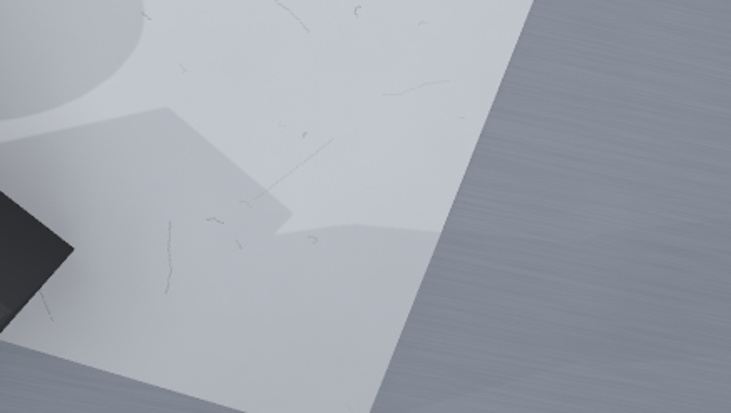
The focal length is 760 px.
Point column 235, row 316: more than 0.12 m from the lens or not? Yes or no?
yes
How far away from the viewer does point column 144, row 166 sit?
0.219 m
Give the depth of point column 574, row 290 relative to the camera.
0.232 m
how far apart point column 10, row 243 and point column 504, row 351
0.145 m
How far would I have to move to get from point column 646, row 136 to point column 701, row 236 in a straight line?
0.036 m
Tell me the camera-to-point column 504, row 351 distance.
0.238 m
